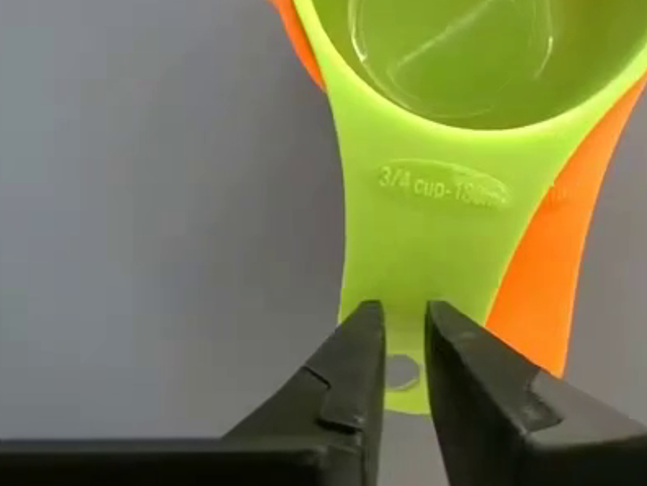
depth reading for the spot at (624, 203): 6.3 in
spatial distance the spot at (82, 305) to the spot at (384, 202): 5.1 in
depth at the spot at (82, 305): 7.2 in
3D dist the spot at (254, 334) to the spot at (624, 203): 4.9 in
